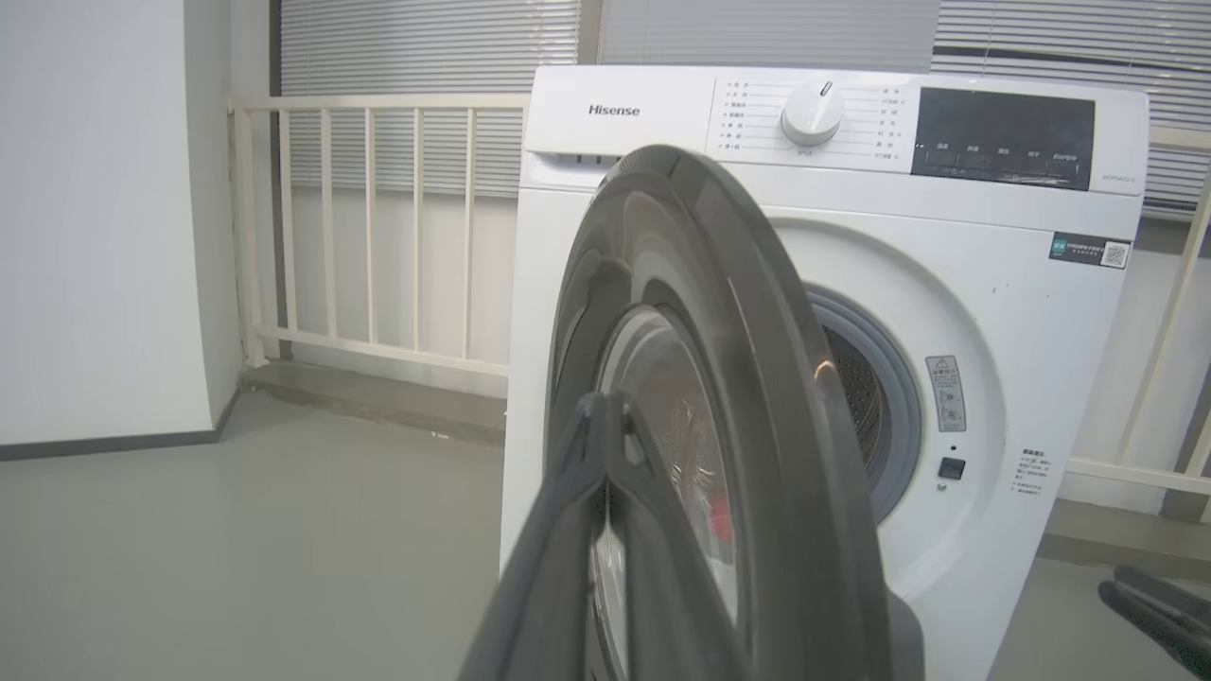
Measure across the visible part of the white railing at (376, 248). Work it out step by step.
Physical size ≈ 80.9 cm
Edges: (375, 356), (379, 96)
Apparent size = sqrt((379 - 375)^2 + (356 - 96)^2) = 260 px
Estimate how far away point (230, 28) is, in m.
1.404
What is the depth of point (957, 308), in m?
0.436
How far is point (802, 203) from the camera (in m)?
0.449
